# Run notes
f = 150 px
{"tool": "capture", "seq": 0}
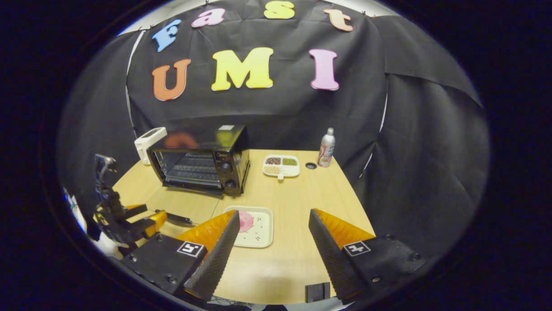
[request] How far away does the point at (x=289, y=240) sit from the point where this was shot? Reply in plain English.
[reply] Approximately 31.6 centimeters.
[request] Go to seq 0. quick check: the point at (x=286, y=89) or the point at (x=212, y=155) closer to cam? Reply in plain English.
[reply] Going with the point at (x=212, y=155).
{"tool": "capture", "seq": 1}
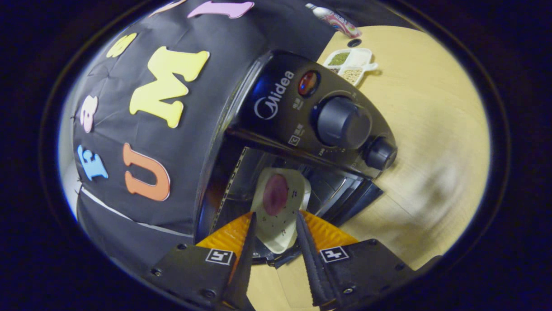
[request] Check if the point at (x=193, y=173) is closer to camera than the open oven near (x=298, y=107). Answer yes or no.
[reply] No.
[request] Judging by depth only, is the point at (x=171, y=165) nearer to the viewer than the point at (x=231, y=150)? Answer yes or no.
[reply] No.
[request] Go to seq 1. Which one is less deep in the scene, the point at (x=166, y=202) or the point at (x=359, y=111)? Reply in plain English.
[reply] The closer one is the point at (x=359, y=111).
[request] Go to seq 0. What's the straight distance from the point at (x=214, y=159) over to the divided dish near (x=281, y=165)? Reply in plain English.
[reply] Estimated: 31.4 centimeters.
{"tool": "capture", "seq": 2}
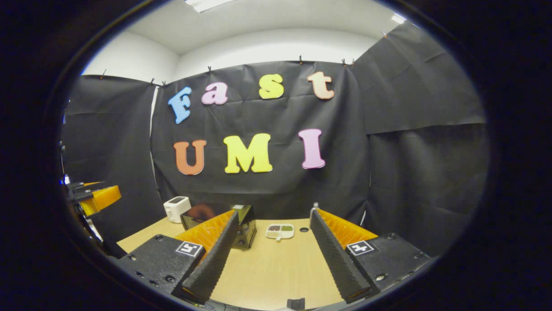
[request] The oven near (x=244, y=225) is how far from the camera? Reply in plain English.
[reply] 57.0 centimeters.
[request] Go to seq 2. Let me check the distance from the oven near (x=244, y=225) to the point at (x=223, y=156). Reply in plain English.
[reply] About 62.5 centimeters, straight-line.
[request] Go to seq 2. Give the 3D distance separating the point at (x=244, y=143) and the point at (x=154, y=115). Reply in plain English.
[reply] My estimate is 109.7 centimeters.
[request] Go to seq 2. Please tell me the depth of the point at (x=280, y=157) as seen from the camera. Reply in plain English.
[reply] I'd say 99.1 centimeters.
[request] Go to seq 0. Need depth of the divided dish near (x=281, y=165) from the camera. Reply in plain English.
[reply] 62.5 centimeters or so.
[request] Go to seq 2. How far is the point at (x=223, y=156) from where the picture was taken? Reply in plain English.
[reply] Looks like 102.4 centimeters.
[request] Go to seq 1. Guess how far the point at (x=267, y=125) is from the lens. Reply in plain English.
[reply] 7.3 centimeters or so.
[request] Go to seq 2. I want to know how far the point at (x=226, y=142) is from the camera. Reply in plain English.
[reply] Its depth is about 103.3 centimeters.
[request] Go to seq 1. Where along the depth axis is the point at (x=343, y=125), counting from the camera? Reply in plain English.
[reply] Close to 7.1 centimeters.
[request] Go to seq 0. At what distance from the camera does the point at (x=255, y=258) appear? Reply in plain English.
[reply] Somewhere near 26.1 centimeters.
